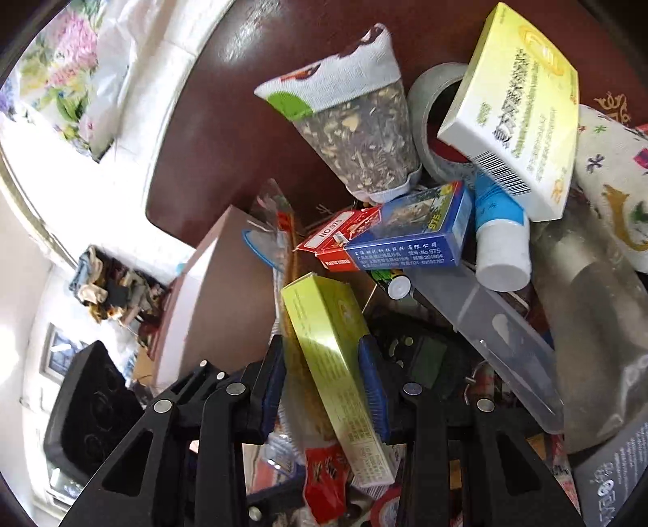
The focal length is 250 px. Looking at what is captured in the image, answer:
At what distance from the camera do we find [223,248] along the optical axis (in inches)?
10.32

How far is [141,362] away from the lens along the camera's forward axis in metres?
1.029

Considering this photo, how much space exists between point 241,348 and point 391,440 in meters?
0.209

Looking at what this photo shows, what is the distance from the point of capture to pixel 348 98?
0.328ft

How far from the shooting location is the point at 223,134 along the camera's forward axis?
0.197 meters

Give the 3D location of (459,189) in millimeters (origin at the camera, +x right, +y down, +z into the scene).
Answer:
(78, -49, 121)

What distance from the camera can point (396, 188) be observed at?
0.151 metres

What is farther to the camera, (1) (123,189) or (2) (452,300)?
(1) (123,189)

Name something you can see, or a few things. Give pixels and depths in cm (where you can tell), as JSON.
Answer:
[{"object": "tape roll", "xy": [438, 106]}, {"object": "herb sachet", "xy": [361, 134], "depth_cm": 11.8}, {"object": "blue-red card box", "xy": [397, 231], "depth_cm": 12.4}, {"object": "white-and-yellow medicine box", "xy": [514, 114]}, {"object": "dark red table", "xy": [227, 134], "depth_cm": 19.5}, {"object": "long yellow-green box", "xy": [336, 357], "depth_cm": 11.0}]

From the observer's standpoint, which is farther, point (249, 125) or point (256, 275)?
point (256, 275)

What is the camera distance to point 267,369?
0.090 metres

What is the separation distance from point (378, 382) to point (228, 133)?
230 mm

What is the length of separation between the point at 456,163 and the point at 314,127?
0.094 meters

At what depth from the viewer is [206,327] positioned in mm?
225

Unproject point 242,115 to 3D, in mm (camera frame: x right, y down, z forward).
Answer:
(-67, -137, 174)

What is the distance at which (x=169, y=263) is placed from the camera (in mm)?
620

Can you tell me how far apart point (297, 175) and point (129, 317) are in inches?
35.69
